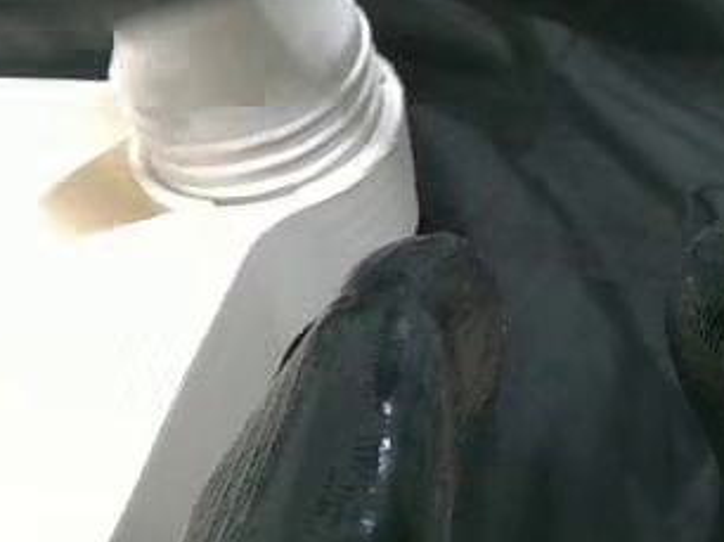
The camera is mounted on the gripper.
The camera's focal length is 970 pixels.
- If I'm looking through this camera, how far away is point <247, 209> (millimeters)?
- Approximately 179 millimeters.
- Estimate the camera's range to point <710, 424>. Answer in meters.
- Approximately 0.087 meters.
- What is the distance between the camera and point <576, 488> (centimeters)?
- Approximately 16.2 centimeters.
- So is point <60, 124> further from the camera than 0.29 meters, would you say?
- No.
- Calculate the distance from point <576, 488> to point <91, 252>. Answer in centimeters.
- Approximately 9.4 centimeters.
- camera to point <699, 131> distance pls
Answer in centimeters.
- Approximately 21.7 centimeters.
